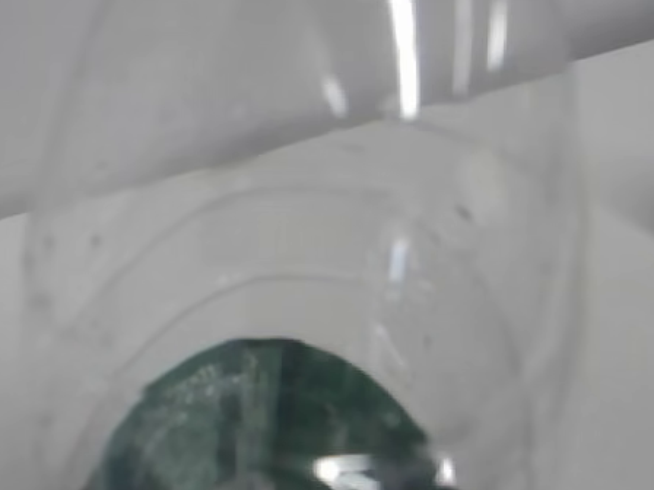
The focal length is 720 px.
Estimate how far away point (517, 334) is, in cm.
25.5
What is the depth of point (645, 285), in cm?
28.6
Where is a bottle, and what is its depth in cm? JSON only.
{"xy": [302, 255], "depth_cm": 28.3}
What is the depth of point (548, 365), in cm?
24.4
